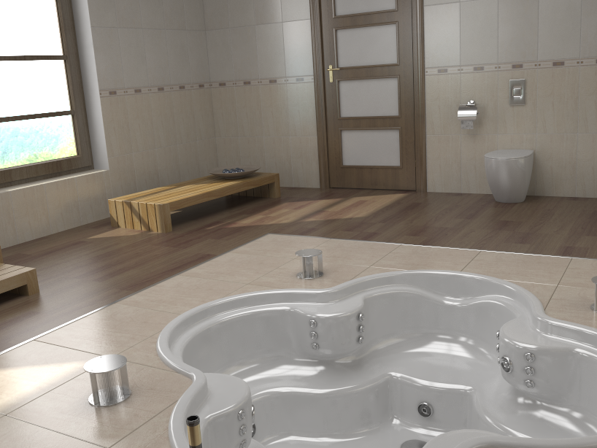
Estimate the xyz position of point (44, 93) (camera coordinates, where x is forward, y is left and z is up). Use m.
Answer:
(5.12, 2.01, 1.04)

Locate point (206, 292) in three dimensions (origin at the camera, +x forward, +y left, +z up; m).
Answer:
(3.41, 0.49, -0.36)

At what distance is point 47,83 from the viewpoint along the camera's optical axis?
5.14m

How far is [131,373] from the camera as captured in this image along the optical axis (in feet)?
8.27

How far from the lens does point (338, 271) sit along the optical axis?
143 inches

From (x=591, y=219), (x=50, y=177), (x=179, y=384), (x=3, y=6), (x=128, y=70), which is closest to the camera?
(x=179, y=384)

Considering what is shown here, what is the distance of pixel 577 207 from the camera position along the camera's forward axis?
15.7 ft

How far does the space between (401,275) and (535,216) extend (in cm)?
163

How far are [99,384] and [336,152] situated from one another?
4.16m

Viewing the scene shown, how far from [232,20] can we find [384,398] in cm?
436

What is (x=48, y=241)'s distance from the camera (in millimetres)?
4785

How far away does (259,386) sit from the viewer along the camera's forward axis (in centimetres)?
319

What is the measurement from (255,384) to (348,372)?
470 millimetres

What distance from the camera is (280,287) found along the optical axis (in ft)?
11.2

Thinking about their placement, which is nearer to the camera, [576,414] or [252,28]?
[576,414]

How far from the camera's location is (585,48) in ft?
15.9

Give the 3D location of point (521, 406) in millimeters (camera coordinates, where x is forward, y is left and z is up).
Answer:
(2798, -961, -785)

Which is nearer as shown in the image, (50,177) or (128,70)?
(50,177)

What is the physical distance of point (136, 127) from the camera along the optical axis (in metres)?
5.76

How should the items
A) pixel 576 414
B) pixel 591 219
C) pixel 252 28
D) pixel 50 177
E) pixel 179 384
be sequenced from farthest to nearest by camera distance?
pixel 252 28
pixel 50 177
pixel 591 219
pixel 576 414
pixel 179 384

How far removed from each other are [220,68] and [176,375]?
4.59 metres

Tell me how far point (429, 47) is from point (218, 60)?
2.20 metres
